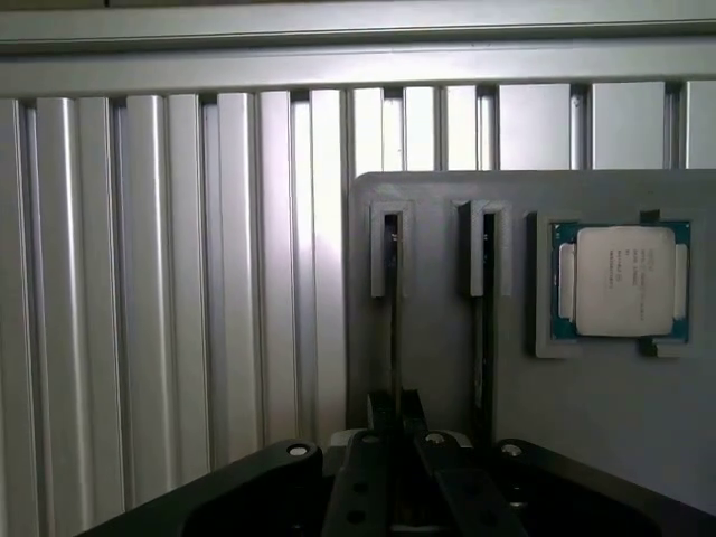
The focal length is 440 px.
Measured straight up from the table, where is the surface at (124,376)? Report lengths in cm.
0
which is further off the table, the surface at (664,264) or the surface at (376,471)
surface at (376,471)
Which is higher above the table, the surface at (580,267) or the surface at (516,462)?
surface at (516,462)
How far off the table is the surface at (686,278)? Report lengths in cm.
2
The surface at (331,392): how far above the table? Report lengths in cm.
0
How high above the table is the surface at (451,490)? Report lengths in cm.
11
